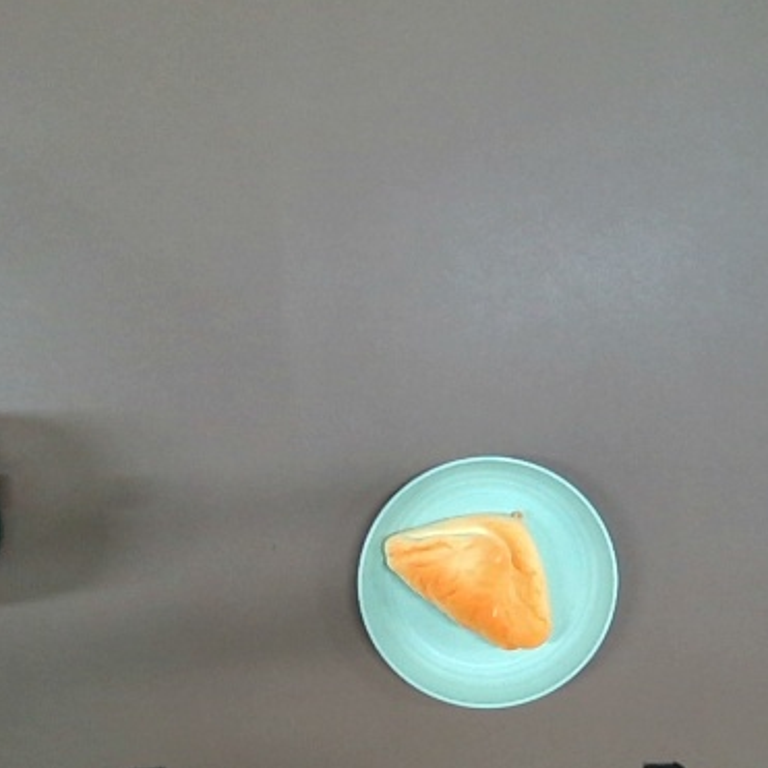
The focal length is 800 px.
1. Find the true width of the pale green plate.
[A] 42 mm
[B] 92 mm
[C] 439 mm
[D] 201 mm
D
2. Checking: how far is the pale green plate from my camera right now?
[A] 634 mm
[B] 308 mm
A
